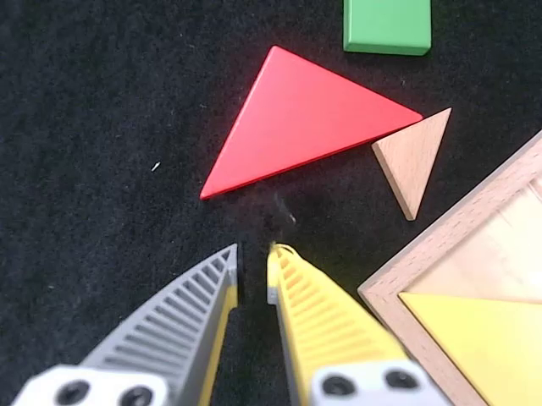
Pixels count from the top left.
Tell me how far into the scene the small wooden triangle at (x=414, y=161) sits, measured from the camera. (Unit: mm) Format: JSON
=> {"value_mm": 151}
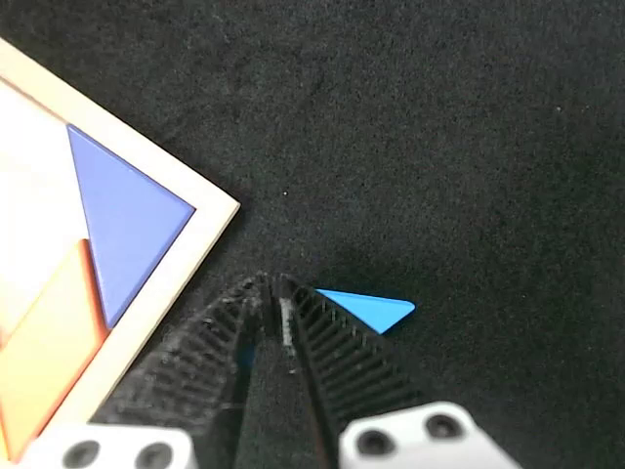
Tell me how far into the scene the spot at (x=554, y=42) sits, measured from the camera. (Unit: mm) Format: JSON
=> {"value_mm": 159}
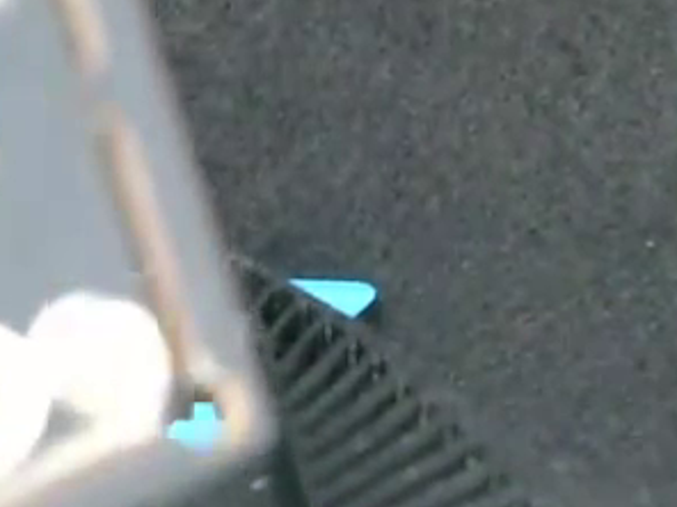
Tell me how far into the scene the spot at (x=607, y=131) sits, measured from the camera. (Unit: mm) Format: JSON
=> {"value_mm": 155}
